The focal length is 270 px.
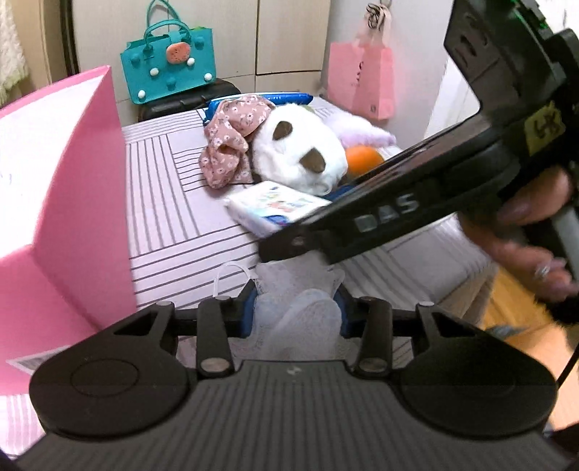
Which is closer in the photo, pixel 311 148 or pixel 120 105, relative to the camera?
pixel 311 148

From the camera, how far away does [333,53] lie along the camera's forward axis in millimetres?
919

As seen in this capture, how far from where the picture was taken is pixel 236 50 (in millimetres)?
905

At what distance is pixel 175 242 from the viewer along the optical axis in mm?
197

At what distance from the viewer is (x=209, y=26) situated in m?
0.777

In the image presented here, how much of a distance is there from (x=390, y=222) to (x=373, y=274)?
114 mm

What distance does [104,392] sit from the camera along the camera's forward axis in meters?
0.040

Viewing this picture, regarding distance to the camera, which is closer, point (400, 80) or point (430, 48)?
point (430, 48)

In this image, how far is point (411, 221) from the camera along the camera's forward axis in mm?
83

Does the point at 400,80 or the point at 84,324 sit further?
the point at 400,80

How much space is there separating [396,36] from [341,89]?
32.2cm

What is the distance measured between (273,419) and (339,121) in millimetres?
292

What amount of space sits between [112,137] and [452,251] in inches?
13.22

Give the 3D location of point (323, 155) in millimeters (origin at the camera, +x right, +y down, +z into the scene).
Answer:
(24, -53, 205)

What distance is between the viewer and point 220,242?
20.2 cm

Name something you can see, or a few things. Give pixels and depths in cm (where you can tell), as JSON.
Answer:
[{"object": "white plush toy", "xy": [297, 149], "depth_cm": 20.0}, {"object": "pink paper bag", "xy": [362, 80], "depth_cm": 86.1}, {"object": "floral cloth", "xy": [232, 145], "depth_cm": 19.8}, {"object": "open pink box", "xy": [65, 203], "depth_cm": 8.1}, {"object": "white face mask", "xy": [300, 304]}, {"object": "orange ball", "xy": [364, 159], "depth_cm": 24.4}]

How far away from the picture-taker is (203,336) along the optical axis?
76mm

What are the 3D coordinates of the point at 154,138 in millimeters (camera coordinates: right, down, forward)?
(-181, -111, 310)
